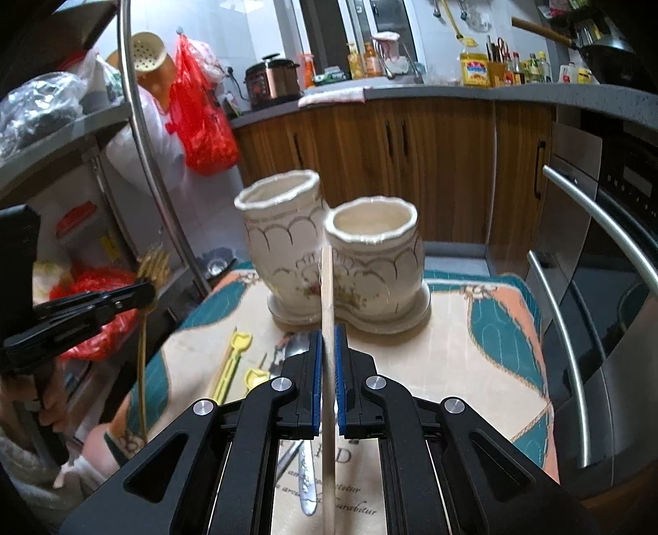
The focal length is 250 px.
farther item, the tabletop @ (460, 350) vs point (292, 412)	The tabletop @ (460, 350).
closest to lens, the wooden chopstick @ (327, 288) or point (478, 328)	The wooden chopstick @ (327, 288).
point (304, 201) observed depth	8.1 in.
point (478, 328)–the tabletop @ (460, 350) distance	1.4 in.
depth offset point (494, 318) relative to point (341, 238)	1.3 in.
point (249, 143) depth	42.0 in.
point (290, 250) depth (from camera)	8.5 in.
